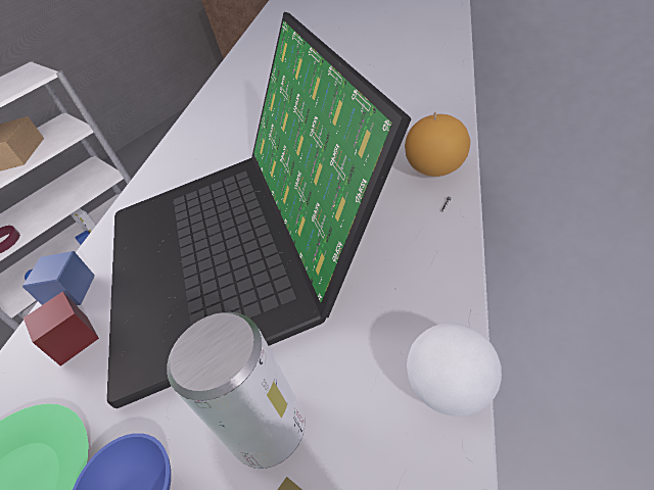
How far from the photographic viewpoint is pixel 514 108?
6.747 feet

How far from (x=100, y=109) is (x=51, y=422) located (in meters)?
2.553

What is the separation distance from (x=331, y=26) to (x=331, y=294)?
806mm

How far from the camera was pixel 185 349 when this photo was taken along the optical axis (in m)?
0.294

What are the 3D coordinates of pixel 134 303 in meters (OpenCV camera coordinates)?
(-0.218, 0.066, 0.497)

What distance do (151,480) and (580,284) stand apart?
1.327 metres

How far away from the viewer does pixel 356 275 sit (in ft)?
1.551

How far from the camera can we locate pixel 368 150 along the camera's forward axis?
0.360 m

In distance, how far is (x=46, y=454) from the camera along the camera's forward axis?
393 mm

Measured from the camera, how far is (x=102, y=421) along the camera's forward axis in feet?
1.348

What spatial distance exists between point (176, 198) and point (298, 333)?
31.3 cm

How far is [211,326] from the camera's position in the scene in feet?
0.997

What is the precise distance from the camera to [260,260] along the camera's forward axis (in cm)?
50.2

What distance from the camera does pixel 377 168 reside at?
0.348 metres

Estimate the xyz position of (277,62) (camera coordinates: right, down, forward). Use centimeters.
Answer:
(-6.4, -23.3, 57.1)

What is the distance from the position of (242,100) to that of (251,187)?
0.311m

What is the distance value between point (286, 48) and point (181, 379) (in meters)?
0.419

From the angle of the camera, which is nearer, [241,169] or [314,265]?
[314,265]

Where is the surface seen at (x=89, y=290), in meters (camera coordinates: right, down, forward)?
(-0.299, 0.057, 0.549)
